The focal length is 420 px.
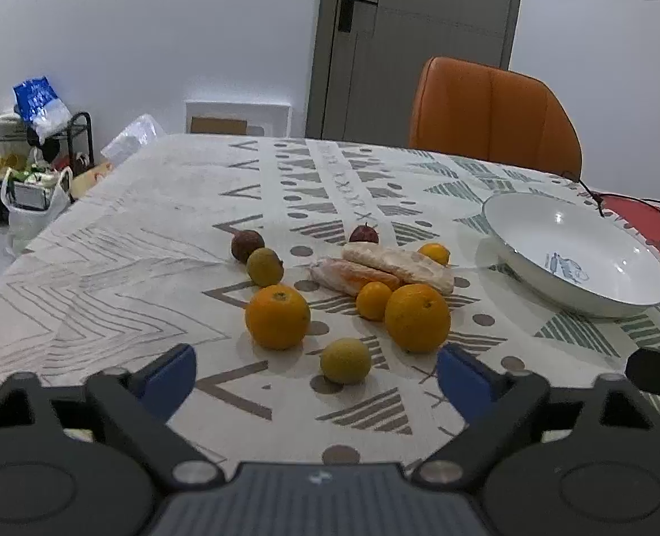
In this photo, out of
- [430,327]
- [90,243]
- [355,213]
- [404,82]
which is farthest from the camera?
[404,82]

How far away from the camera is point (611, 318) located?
30.3 cm

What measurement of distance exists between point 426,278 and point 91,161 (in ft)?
6.430

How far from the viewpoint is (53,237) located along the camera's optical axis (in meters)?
0.316

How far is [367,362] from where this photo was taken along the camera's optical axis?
23.4cm

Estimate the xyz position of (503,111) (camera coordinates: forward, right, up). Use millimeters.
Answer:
(908, 424, 375)

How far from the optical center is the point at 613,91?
3.479 ft

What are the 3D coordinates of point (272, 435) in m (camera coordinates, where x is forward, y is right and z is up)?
(0.198, -0.028, -0.084)

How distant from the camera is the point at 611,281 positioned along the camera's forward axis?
1.201 feet

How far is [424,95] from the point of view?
80.8 centimetres

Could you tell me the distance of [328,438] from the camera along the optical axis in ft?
0.664

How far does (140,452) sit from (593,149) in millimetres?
1544

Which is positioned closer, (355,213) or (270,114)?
(355,213)

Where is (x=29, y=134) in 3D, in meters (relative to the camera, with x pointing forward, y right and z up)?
(1.493, -1.374, 0.597)

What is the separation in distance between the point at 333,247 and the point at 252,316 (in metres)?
0.140

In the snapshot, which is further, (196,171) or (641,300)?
(196,171)

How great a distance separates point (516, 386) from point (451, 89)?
88.7 centimetres

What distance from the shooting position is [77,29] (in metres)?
1.418

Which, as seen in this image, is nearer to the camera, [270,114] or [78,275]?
[78,275]

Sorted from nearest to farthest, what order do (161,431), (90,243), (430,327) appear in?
1. (161,431)
2. (430,327)
3. (90,243)

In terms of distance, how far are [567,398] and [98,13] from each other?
6.735ft

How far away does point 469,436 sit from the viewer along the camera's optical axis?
0.071 m

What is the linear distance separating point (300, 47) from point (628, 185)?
138.3 centimetres
